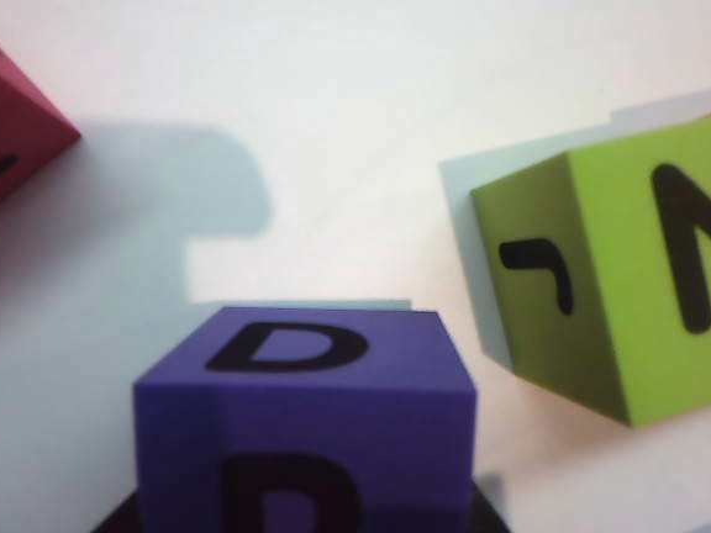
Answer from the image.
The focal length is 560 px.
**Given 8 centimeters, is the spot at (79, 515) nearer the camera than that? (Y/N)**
N

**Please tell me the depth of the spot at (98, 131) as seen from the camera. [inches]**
5.3 inches

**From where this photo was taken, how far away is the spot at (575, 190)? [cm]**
9.7 centimeters

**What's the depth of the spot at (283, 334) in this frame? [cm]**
10.4 centimeters

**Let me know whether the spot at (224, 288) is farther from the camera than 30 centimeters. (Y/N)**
N

